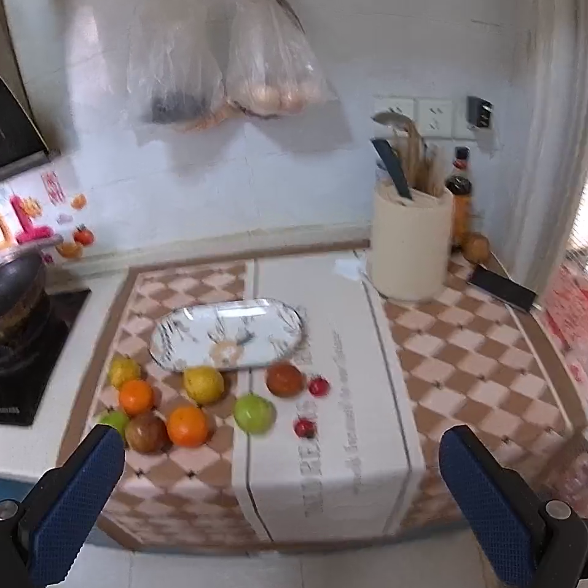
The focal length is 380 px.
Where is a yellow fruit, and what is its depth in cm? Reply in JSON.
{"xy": [202, 384], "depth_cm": 56.6}
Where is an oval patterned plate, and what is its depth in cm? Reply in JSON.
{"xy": [228, 332], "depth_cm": 69.6}
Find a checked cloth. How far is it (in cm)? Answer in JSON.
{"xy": [468, 344], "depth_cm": 61.7}
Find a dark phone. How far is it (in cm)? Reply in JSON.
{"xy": [501, 285], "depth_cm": 70.2}
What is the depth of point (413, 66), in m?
0.596
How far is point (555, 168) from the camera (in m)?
0.580
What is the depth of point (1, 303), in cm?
75.3
